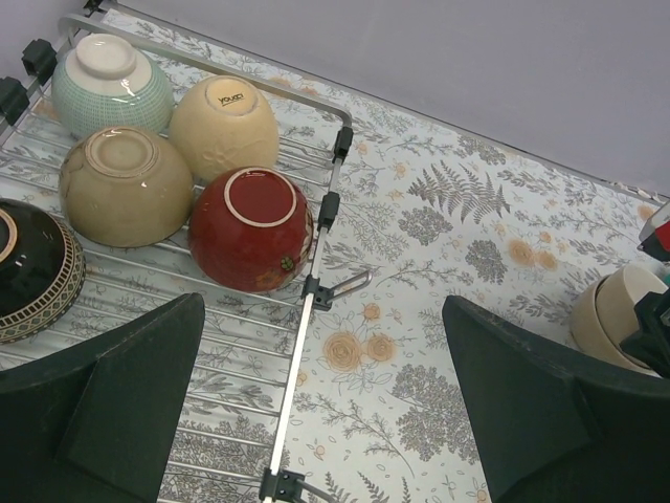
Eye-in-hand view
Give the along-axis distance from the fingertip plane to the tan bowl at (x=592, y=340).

0.136 m

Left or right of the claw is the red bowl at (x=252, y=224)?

Left

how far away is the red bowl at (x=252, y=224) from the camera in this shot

0.321 m

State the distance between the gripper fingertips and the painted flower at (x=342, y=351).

0.270 m

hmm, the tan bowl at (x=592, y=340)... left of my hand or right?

Right

